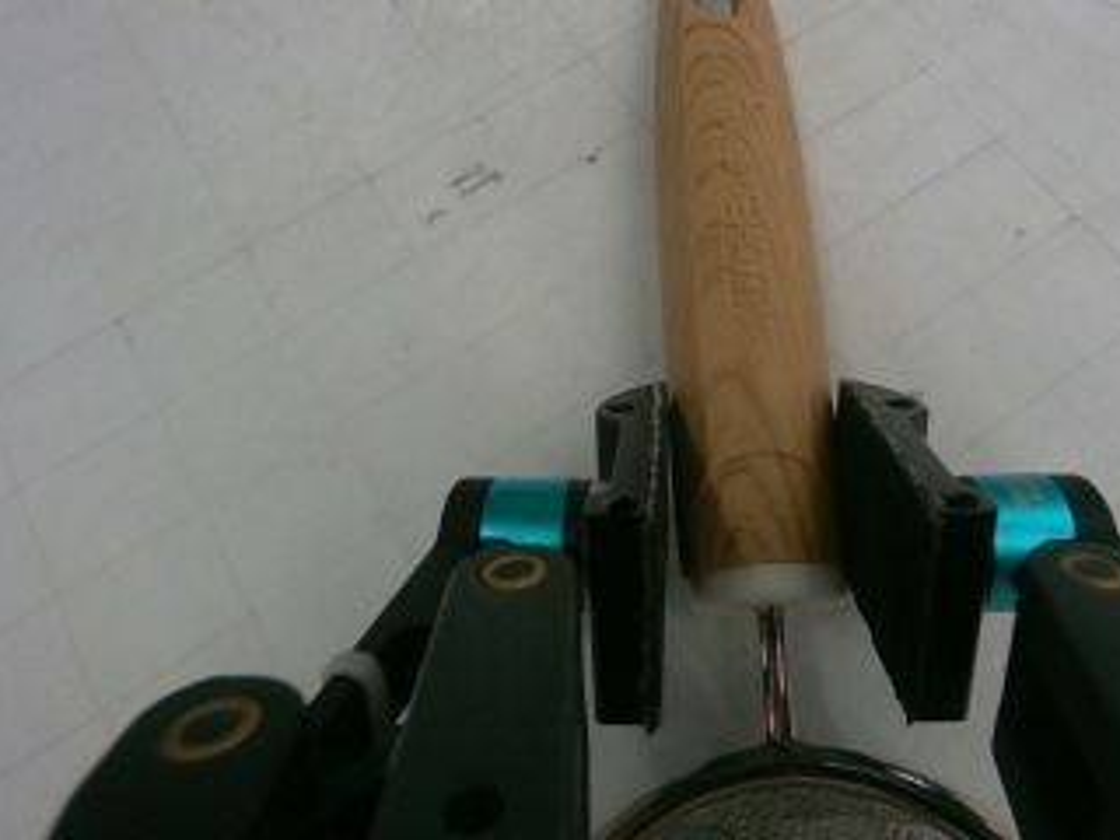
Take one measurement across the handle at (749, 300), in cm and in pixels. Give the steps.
True span ~ 2.0 cm
Endpoints: (661, 307), (818, 295)
Apparent span = sqrt((818 - 661)**2 + (307 - 295)**2) = 157 px
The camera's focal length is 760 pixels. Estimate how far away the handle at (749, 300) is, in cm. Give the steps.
Distance = focal length * true span / apparent span = 760 * 2.0 / 157 = 9.7 cm
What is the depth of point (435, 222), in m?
0.130
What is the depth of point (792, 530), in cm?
8.4
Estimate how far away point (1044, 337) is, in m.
0.117
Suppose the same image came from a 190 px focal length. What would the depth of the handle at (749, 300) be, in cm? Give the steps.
Distance = focal length * true span / apparent span = 190 * 2.0 / 157 = 2.4 cm
